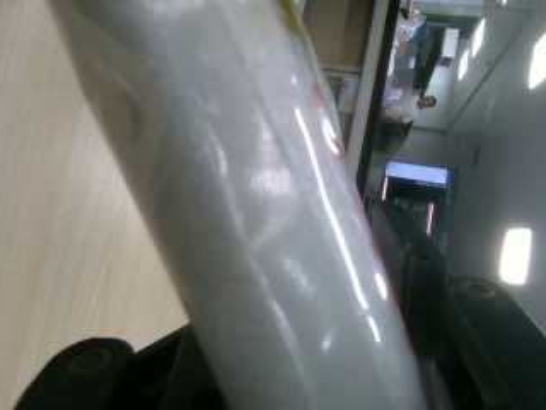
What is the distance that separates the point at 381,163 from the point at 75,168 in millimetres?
3555

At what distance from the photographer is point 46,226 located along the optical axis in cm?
23.2

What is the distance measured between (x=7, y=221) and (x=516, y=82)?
4.146 metres

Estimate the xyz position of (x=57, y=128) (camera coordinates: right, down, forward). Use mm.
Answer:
(-127, -45, 227)

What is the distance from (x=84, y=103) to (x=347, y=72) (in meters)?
1.702

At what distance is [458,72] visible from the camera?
3.621 meters

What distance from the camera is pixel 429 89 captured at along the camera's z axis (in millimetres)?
3712

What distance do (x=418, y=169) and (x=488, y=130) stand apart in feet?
2.851

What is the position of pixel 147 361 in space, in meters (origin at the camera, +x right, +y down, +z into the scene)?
(-0.022, 0.027, 0.066)

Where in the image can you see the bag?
[260,212]

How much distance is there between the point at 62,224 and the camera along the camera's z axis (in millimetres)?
243

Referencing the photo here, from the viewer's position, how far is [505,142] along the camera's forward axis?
10.960ft

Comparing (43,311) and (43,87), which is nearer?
(43,87)

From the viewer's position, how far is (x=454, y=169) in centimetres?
365.8

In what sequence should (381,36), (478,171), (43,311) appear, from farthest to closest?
1. (478,171)
2. (381,36)
3. (43,311)

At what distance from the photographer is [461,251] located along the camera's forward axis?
11.793 feet

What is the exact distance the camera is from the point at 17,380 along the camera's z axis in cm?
23.2

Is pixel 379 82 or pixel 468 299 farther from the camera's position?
pixel 379 82
